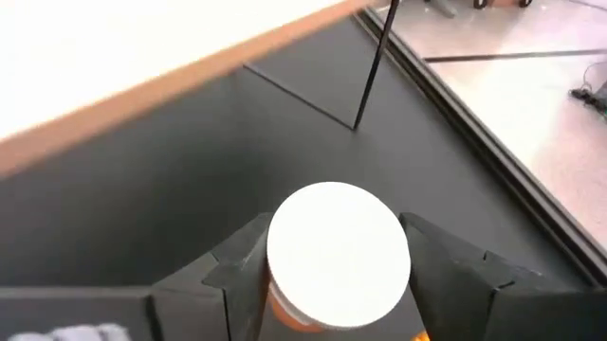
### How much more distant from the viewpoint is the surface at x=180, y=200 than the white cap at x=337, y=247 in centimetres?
Roughly 15.2 cm.

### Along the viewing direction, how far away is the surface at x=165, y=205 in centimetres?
Roughly 24.4 cm.

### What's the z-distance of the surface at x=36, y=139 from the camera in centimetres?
Roughly 9.4 cm.

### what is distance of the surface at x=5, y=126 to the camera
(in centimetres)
Roughly 9.2 cm.

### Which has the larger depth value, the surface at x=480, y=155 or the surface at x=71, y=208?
The surface at x=480, y=155.

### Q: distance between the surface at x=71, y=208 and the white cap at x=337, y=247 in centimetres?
Roughly 23.4 cm.

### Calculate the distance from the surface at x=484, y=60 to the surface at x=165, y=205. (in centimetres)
Roughly 259.4 cm.

